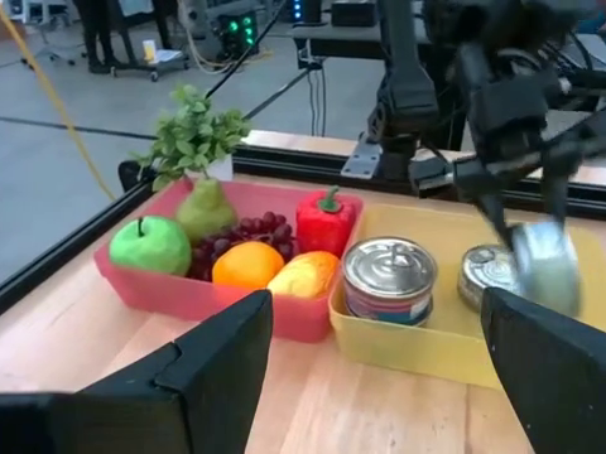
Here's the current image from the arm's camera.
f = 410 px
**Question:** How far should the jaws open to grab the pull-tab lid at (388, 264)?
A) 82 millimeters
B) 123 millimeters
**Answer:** A

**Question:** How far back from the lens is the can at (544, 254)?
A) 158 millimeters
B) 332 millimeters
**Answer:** B

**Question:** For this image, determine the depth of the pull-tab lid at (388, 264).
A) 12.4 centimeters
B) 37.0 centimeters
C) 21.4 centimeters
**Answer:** B

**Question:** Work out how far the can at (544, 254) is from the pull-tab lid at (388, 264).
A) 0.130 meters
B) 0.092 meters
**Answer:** A

